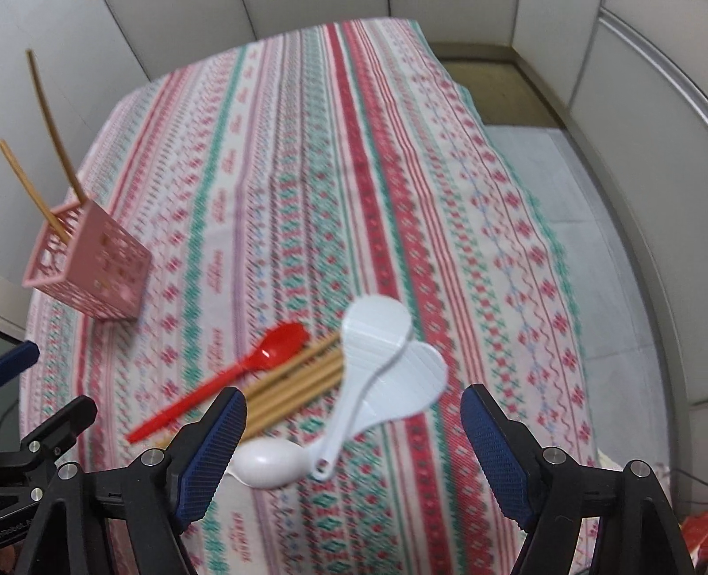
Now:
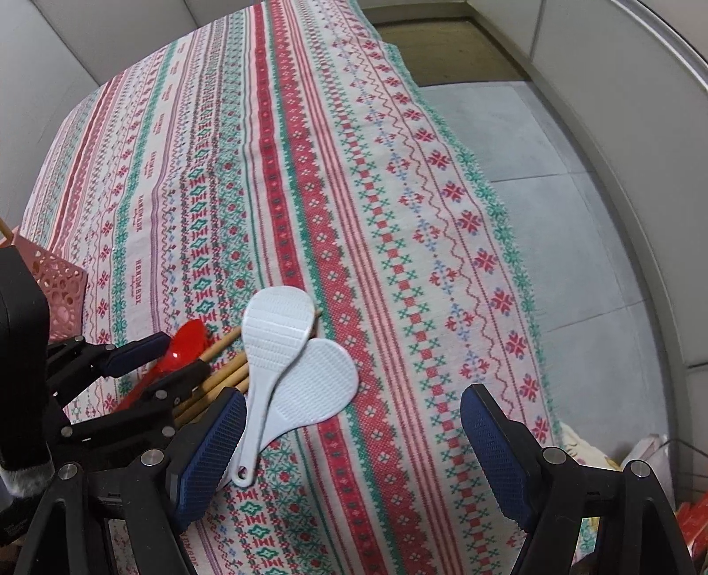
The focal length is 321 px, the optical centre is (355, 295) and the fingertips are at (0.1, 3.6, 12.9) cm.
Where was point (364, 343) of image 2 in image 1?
[451, 349]
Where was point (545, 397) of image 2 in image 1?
[587, 406]
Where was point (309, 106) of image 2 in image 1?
[397, 134]
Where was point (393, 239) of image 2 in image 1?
[476, 263]
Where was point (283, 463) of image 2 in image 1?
[366, 455]
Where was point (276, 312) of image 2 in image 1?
[377, 318]
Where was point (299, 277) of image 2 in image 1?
[394, 287]
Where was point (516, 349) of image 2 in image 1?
[569, 363]
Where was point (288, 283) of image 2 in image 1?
[383, 290]
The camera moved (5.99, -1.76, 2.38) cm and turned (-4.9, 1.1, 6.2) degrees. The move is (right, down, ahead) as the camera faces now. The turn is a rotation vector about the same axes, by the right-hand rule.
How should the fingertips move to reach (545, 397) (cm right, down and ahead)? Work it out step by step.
In image 1: (587, 406)
Lens distortion: too large to triangulate
Depth by eye ≈ 17.1 cm
Right of the camera ≈ 12.1 cm
Down from the camera ≈ 6.5 cm
From the fingertips = (right, down, depth) − fingertips = (12.1, 6.5, 17.1) − (0.1, 3.6, 12.9) = (12.0, 2.9, 4.2) cm
Between the fingers? no
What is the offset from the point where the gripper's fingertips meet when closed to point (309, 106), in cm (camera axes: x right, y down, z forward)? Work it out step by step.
In image 1: (397, 134)
Lens distortion: too large to triangulate
Depth by eye ≈ 25.8 cm
Right of the camera ≈ -4.2 cm
Down from the camera ≈ -17.5 cm
From the fingertips = (right, down, depth) − fingertips = (-4.2, -17.5, 25.8) − (0.1, 3.6, 12.9) = (-4.3, -21.1, 12.9) cm
Between the fingers? no
